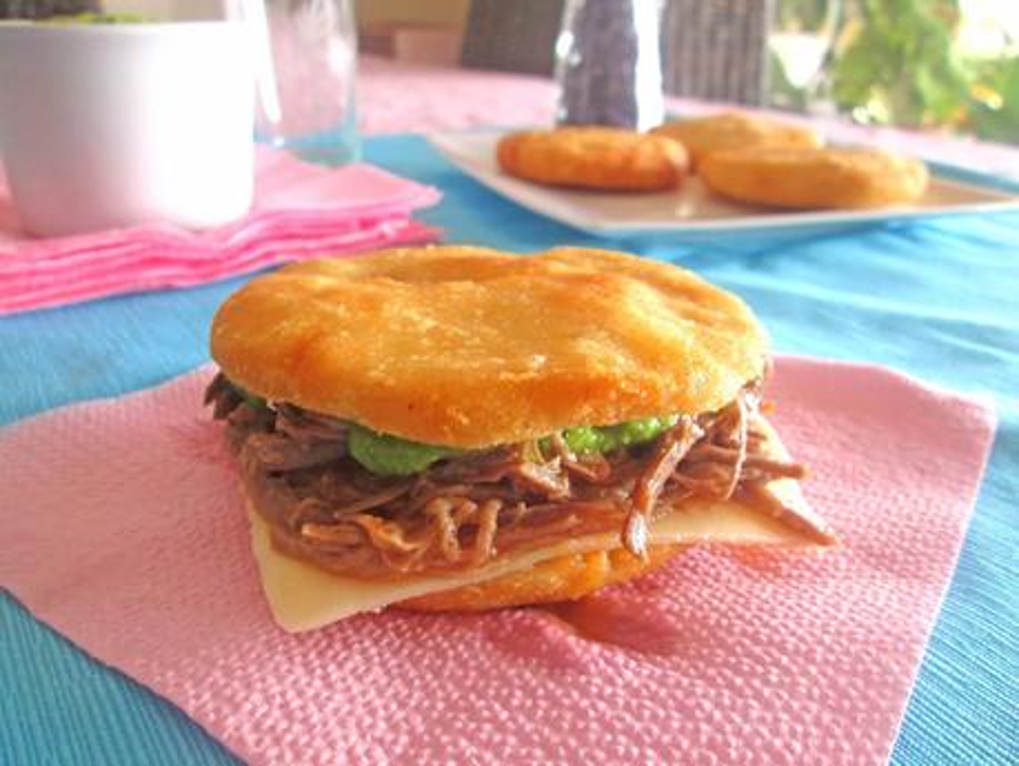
What's the 3D distance the slice of white cheese at (676, 527) to the arepa sandwich at (491, 429)?
a) 3.4 inches
b) 2.0 inches
b) 2.0 inches
Could you estimate how far the slice of white cheese is from the camera?
a) 5.1 inches
b) 11.6 inches
c) 7.7 inches
b) 11.6 inches
Give me the range from the camera to the arepa sandwich.
a) 45.4 inches
b) 5.0 inches
c) 10.4 inches
d) 21.8 inches
c) 10.4 inches
Check whether the distance from the camera to the point at (735, 522) exceeds 6 inches.
a) Yes
b) No
a) Yes
